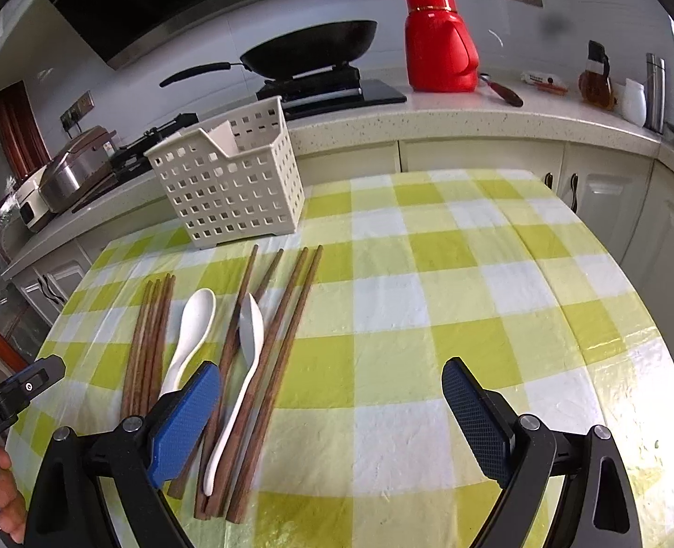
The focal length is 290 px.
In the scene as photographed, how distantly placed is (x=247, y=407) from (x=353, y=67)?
0.58 m

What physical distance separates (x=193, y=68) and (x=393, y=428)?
2.429ft

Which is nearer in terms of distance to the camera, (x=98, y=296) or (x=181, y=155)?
(x=181, y=155)

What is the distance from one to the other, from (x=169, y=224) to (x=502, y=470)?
0.54 metres

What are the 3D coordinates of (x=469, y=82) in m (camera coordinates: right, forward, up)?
(0.244, 0.404, 0.356)

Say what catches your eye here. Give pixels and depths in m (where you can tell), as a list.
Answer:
- spoon (247, 352): 0.206 m
- black wok (313, 48): 0.404 m
- red thermos (439, 39)

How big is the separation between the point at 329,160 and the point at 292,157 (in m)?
0.08

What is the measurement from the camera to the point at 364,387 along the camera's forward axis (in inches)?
6.96

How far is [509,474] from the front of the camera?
53mm

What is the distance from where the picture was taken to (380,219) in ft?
1.03

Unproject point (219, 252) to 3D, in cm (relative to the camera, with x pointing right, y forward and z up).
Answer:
(-14.3, 33.1, 2.7)

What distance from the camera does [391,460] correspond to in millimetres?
137

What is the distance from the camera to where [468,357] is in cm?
17.6

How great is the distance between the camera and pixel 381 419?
15.8 cm

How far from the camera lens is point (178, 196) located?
0.29m

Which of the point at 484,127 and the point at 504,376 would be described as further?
the point at 484,127

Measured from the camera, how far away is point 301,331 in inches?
8.67
